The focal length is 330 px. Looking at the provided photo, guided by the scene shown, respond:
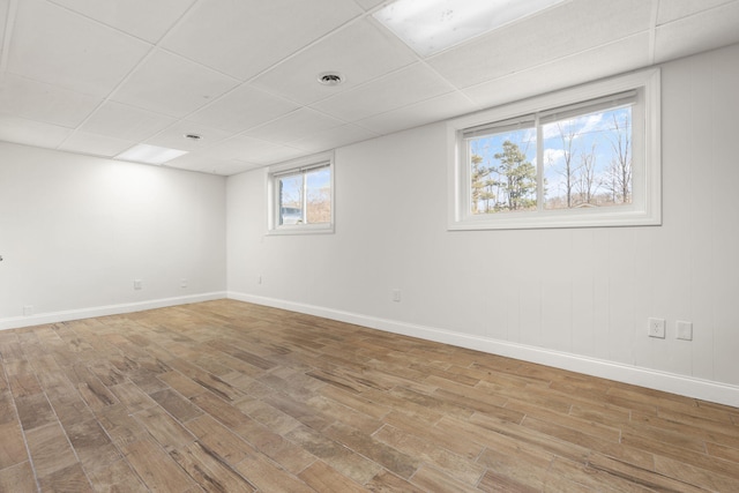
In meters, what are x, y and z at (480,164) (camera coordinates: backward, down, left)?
(-3.35, -0.84, -1.15)

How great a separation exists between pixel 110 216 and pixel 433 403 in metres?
5.21

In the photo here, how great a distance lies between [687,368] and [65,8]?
4440 millimetres

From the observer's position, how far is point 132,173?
16.4ft

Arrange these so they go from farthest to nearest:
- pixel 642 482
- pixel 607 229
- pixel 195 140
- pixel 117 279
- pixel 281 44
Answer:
pixel 117 279 → pixel 195 140 → pixel 607 229 → pixel 281 44 → pixel 642 482

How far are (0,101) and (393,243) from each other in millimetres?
3867

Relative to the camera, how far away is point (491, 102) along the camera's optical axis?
9.85 ft

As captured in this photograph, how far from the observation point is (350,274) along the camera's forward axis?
169 inches

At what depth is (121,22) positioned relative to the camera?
189cm

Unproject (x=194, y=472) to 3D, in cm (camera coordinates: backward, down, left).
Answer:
(-148, 103, 80)

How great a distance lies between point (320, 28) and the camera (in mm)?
1964

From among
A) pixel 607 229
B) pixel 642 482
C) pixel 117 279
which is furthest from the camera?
pixel 117 279

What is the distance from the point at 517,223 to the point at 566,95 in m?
1.13

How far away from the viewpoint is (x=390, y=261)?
3900 mm

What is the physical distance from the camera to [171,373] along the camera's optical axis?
103 inches

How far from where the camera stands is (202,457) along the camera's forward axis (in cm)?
158

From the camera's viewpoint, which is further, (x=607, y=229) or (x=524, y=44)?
(x=607, y=229)

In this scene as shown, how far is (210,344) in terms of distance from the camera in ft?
10.9

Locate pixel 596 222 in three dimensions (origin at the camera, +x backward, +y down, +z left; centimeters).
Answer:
(-260, -19, -181)

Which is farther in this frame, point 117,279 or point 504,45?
point 117,279

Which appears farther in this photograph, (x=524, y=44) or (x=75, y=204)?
(x=75, y=204)

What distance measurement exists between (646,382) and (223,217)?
6286 millimetres

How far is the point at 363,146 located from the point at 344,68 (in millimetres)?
1753
